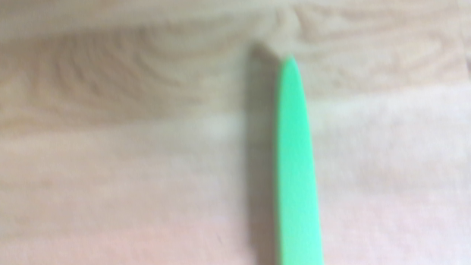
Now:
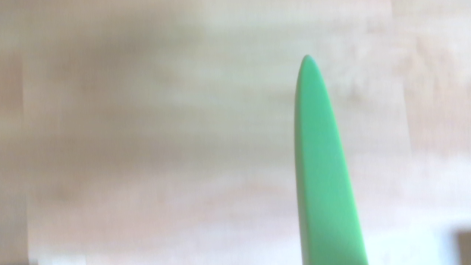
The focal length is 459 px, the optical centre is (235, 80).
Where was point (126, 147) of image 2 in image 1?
out of view
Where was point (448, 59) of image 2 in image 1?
out of view
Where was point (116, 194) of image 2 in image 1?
out of view
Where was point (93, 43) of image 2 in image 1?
out of view
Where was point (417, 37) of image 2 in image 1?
out of view
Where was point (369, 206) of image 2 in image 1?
out of view
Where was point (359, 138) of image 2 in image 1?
out of view
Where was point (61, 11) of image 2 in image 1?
out of view
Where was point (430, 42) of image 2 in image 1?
out of view
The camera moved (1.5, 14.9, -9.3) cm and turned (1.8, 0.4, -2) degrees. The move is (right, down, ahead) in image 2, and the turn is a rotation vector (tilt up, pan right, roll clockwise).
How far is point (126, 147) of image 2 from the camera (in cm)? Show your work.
Match in image 1: out of view, so can't triangulate
Depth by eye ~ 29.5 cm
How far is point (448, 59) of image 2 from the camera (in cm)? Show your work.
Match in image 1: out of view, so can't triangulate
Depth by eye ~ 30.2 cm
